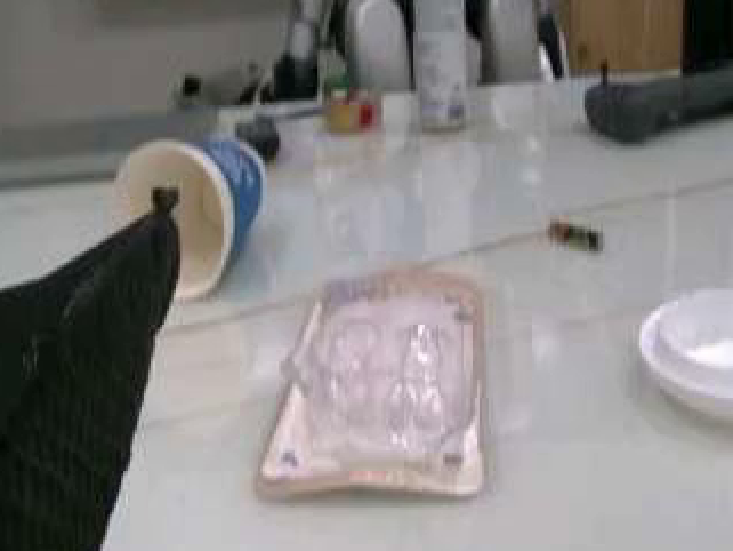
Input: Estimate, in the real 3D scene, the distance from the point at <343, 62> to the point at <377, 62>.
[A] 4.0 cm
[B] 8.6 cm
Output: B
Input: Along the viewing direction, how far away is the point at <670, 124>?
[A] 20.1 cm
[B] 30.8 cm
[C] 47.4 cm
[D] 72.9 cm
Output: D
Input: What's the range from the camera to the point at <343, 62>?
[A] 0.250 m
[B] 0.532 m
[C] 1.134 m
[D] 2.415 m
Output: C
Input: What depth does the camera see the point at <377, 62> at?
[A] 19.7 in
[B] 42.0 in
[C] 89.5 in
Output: B
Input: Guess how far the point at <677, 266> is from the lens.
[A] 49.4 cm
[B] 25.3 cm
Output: A
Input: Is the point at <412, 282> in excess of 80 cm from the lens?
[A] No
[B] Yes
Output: A
